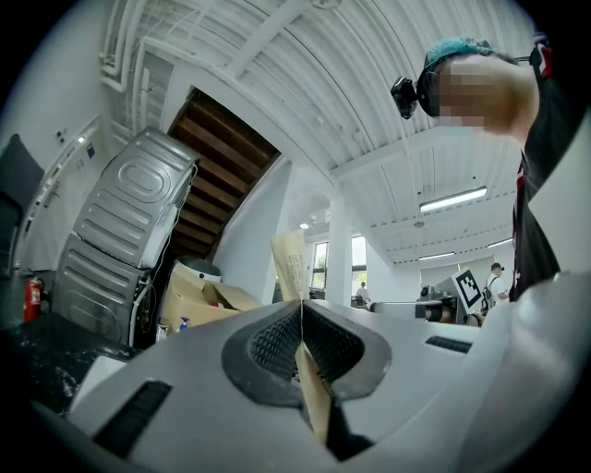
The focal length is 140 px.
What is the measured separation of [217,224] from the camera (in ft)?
6.624

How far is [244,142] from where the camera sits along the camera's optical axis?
1368mm

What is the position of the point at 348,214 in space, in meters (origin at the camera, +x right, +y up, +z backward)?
(0.771, 0.292, -1.976)

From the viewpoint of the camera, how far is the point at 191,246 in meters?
1.981

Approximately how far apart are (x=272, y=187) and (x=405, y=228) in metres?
2.931

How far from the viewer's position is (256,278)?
1.107 meters

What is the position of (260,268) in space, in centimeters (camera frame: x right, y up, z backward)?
(-29.4, -28.2, -111.9)

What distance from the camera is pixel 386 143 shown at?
4.401ft

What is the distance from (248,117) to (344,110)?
0.984 metres

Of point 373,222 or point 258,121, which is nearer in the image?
point 258,121

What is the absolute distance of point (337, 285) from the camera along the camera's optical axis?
59.69 inches

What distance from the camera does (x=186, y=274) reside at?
2.754ft

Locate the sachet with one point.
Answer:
[292,262]

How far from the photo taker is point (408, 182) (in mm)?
1784

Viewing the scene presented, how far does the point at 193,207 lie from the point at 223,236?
79.4 cm

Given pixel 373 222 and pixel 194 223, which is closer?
pixel 194 223

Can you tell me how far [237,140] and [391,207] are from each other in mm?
2799
